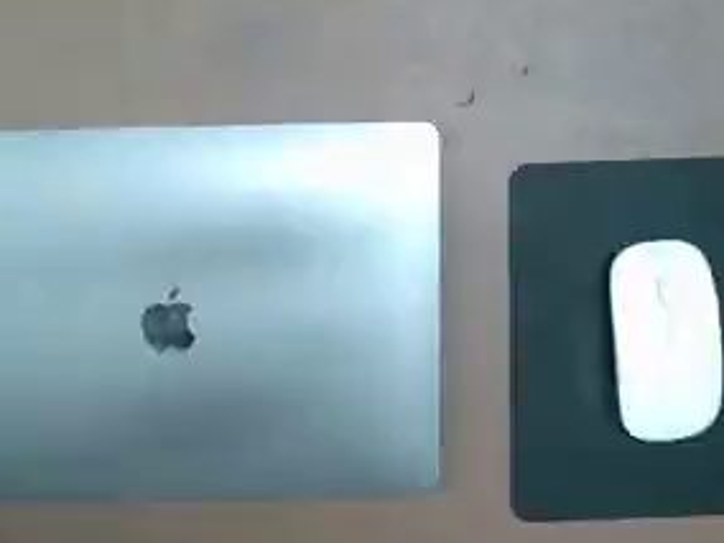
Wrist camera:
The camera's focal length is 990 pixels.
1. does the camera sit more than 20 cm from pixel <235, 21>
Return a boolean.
true
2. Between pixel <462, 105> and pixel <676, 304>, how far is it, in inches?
Approximately 6.2 in.
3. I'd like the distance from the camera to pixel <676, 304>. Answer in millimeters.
The camera is 537 mm from pixel <676, 304>.
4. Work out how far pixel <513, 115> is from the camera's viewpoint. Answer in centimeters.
It's roughly 54.7 cm from the lens.
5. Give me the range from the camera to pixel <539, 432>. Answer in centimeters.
It's roughly 56.9 cm from the lens.
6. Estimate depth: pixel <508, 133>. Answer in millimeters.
Maybe 548 mm.
